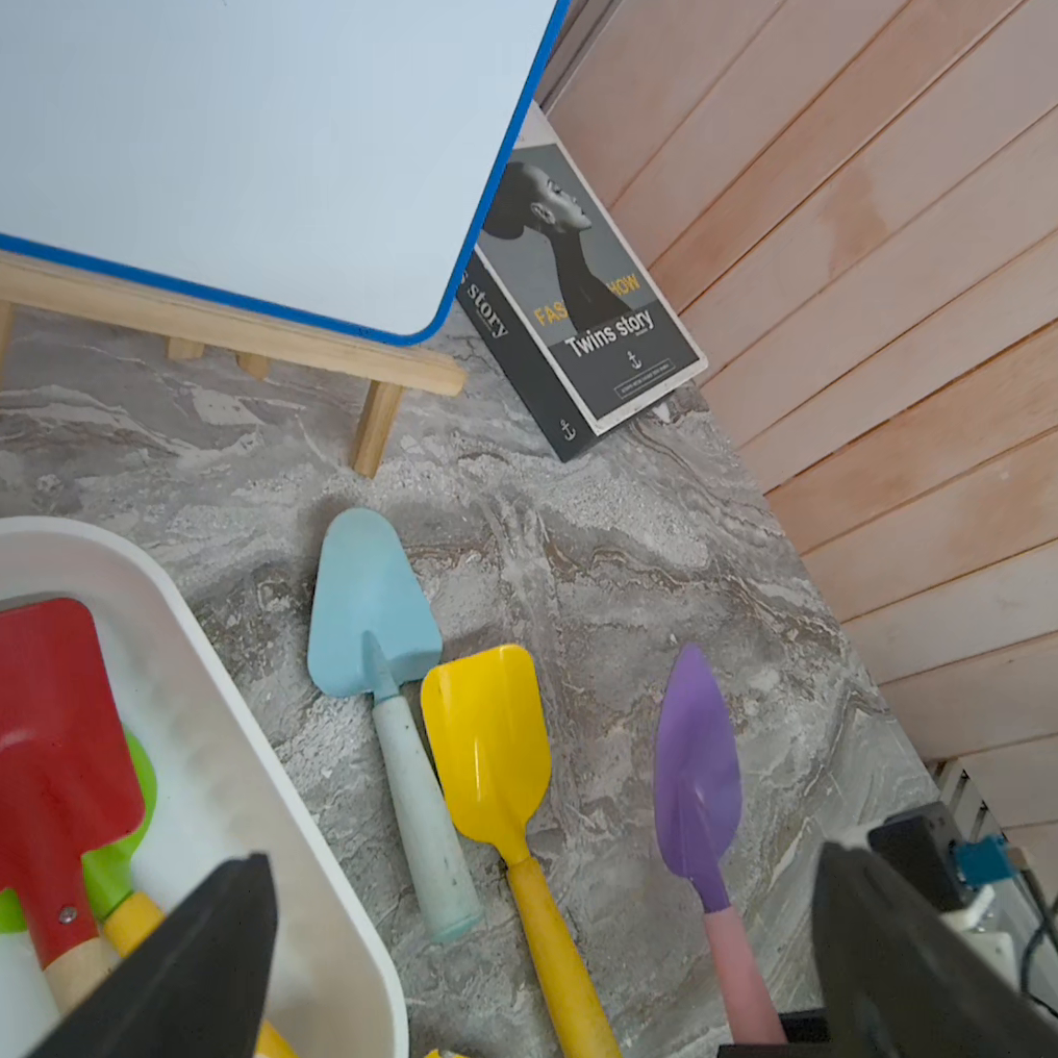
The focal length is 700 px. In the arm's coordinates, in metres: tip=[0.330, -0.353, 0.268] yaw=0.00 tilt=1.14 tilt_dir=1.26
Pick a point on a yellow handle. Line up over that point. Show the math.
Yellow handle: at (579, 1021)
Where the gripper would land: (184, 941)
Gap right in the picture ≈ 0.175 m
Gap up in the picture ≈ -0.028 m
Picture right, in the arm's axes = (cos(yaw), sin(yaw)) = (cos(0.00), sin(0.00)) = (1.000, 0.000)
Picture up, in the arm's axes = (-sin(yaw), cos(yaw)) = (0.000, 1.000)
Move = gap right · picture right + gap up · picture up = 0.175 · (1.000, 0.000) + (-0.028) · (0.000, 1.000) = (0.175, -0.028) m
Target = tip + move = (0.330, -0.353) + (0.175, -0.028) = (0.505, -0.381) m
Length of the move = √(0.175² + (-0.028)²) = 0.177 m
Lined up to begin with (within 0.02 m)? 0.177 ≥ 0.02, so no
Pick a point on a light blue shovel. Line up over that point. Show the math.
Light blue shovel: at (371, 647)
Where the gripper would land: (184, 941)
Gap right in the picture ≈ 0.056 m
Gap up in the picture ≈ 0.121 m
Picture right, in the arm's axes = (cos(yaw), sin(yaw)) = (cos(0.00), sin(0.00)) = (1.000, 0.000)
Picture up, in the arm's axes = (-sin(yaw), cos(yaw)) = (0.000, 1.000)
Move = gap right · picture right + gap up · picture up = 0.056 · (1.000, 0.000) + 0.121 · (0.000, 1.000) = (0.056, 0.121) m
Target = tip + move = (0.330, -0.353) + (0.056, 0.121) = (0.386, -0.232) m
Length of the move = √(0.056² + 0.121²) = 0.133 m
Lined up to begin with (within 0.02 m)? 0.133 ≥ 0.02, so no
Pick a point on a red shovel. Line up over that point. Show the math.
Red shovel: at (17, 782)
Where the gripper would land: (184, 941)
Gap right in the picture ≈ -0.072 m
Gap up in the picture ≈ 0.044 m
Picture right, in the arm's axes = (cos(yaw), sin(yaw)) = (cos(0.00), sin(0.00)) = (1.000, 0.000)
Picture up, in the arm's axes = (-sin(yaw), cos(yaw)) = (0.000, 1.000)
Move = gap right · picture right + gap up · picture up = -0.072 · (1.000, 0.000) + 0.044 · (0.000, 1.000) = (-0.072, 0.044) m
Target = tip + move = (0.330, -0.353) + (-0.072, 0.044) = (0.258, -0.309) m
Length of the move = √((-0.072)² + 0.044²) = 0.084 m
Lined up to begin with (within 0.02 m)? 0.084 ≥ 0.02, so no
